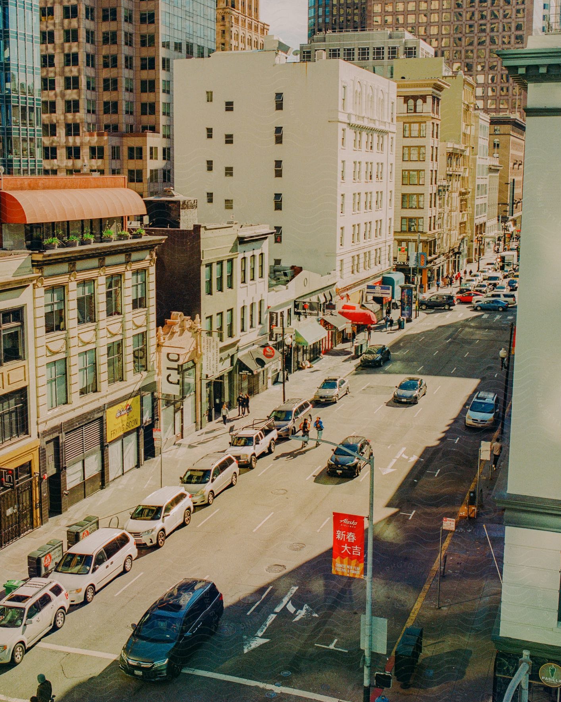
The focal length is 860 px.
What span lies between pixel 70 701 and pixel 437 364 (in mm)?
44633

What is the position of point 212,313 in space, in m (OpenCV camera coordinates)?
(-3.80, -2.09, 47.68)

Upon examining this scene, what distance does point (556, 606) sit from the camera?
1909cm

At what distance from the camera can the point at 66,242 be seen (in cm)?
3495

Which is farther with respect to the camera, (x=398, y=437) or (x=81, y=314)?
(x=398, y=437)

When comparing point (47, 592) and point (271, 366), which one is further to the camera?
point (271, 366)

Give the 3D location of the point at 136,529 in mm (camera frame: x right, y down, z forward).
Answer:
(-5240, 6491, 31278)

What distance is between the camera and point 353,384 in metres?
57.1

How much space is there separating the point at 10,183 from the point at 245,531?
16.2 metres

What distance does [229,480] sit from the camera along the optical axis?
123 feet

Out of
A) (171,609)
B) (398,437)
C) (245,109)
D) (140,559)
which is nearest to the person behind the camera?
(171,609)

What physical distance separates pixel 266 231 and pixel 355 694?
36775mm

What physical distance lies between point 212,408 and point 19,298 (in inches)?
701

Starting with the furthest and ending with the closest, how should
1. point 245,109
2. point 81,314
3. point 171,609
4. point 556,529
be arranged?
1. point 245,109
2. point 81,314
3. point 171,609
4. point 556,529

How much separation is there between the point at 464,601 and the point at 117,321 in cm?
1983

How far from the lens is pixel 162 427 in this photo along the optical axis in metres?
42.9

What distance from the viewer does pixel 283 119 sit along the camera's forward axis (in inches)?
2687

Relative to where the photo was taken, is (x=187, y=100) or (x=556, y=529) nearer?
(x=556, y=529)

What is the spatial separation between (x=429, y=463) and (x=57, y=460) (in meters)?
17.2

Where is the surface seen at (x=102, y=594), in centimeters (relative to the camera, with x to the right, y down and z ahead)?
(-577, 788, 2780)

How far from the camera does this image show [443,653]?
23.9m

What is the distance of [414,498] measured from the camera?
3609cm

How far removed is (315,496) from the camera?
3633 cm
